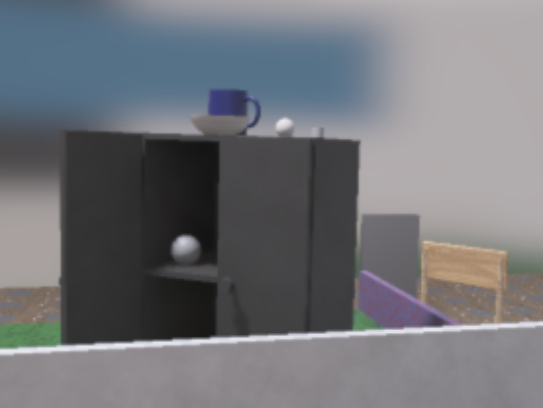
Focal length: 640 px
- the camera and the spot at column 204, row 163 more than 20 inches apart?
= yes
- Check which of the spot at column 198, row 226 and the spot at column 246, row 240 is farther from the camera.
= spot at column 198, row 226
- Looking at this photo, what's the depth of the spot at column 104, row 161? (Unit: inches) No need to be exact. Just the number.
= 45
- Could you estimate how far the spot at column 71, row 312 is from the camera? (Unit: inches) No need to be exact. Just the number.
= 44
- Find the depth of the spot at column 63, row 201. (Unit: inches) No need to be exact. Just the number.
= 43
